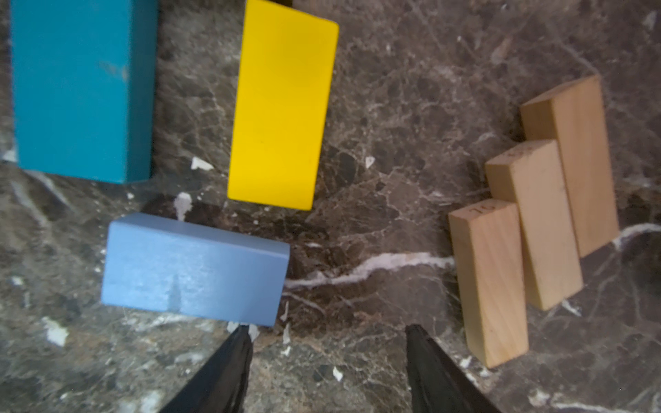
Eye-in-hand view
> If paint floods the photo upward from the bottom, does the pale-blue block at (187, 268) stay clear of it longer than the slightly yellow block at (290, 40)?
no
> Sweeping the pale-blue block at (187, 268) away from the slightly yellow block at (290, 40) means moving it which way in the image, left or right?
left
> To stop the slightly yellow block at (290, 40) from being pushed sideways into the pale-blue block at (187, 268), which side of the slightly yellow block at (290, 40) should a stopper go on, left or right, as the camera sees it?
left
